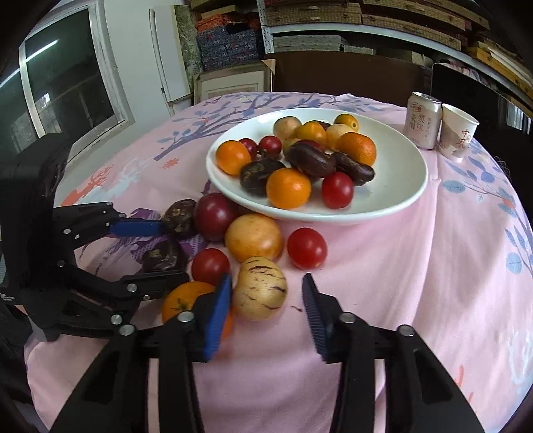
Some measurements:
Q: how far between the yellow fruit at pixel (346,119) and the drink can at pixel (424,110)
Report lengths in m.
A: 0.139m.
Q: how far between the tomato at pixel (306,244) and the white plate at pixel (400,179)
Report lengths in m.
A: 0.140m.
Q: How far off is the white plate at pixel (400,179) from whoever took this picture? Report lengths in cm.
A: 18.4cm.
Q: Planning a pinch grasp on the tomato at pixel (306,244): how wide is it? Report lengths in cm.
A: 2.7cm.
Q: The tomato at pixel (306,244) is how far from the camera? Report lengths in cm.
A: 13.9cm.
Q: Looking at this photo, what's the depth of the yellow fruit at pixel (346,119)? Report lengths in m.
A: 0.245m.
